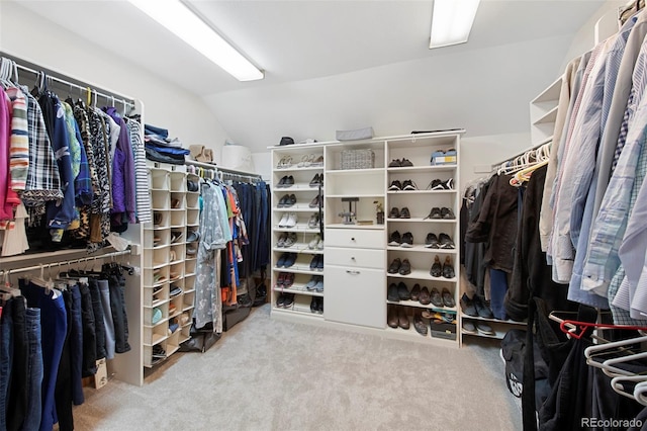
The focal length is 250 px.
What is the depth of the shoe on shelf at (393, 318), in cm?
257.5
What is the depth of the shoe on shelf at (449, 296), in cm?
244.8
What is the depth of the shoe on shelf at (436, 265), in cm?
251.0
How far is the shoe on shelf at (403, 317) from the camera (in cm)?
254.1
